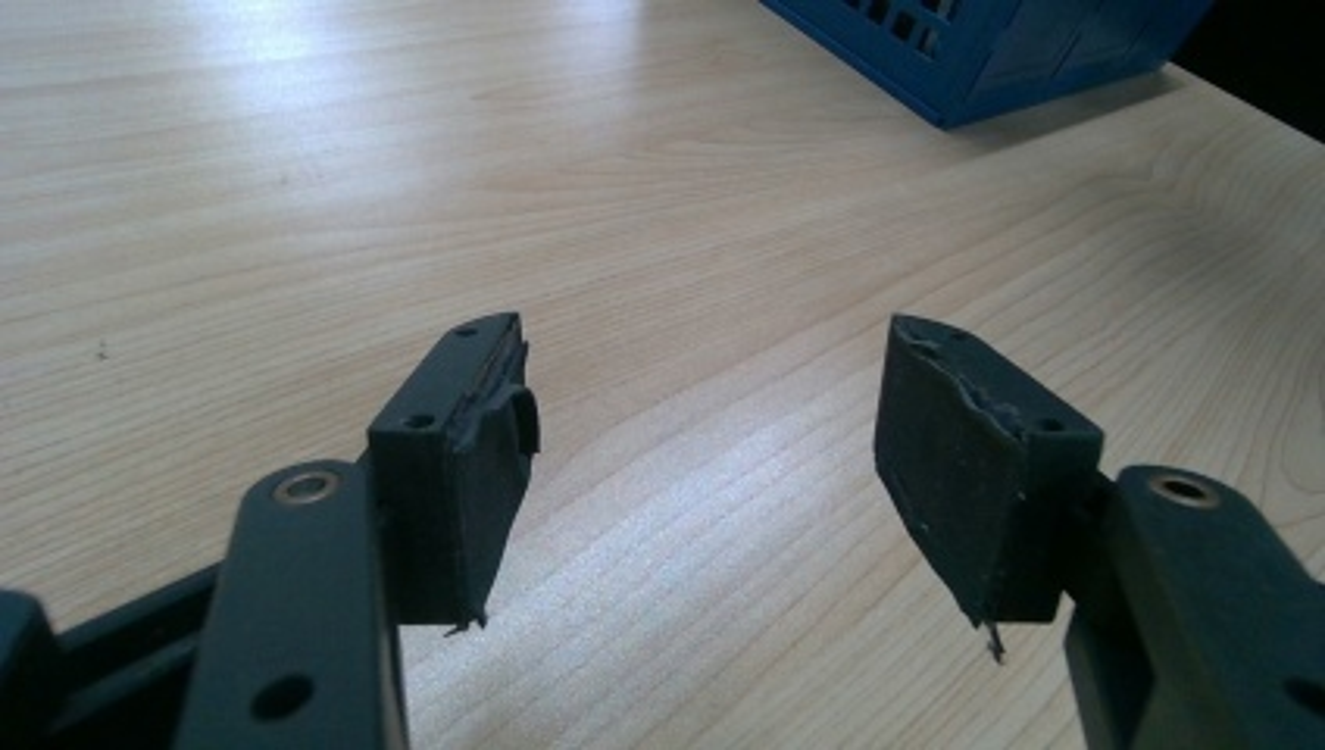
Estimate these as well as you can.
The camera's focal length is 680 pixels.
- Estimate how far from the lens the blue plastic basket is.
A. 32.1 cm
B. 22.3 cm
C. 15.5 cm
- A
